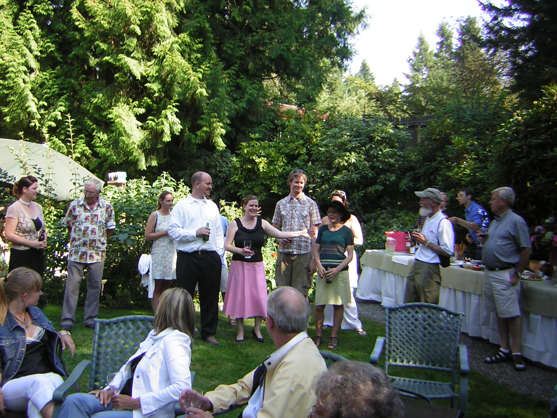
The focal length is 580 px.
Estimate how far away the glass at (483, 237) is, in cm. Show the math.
Endpoints: (485, 228), (481, 246)
Real size ≈ 19.3 cm
Apparent size = √((485 − 481)² + (246 − 228)²) = 18 px
Depth = focal length × real size / apparent size = 580 × 19.3 / 18 = 621.9 cm
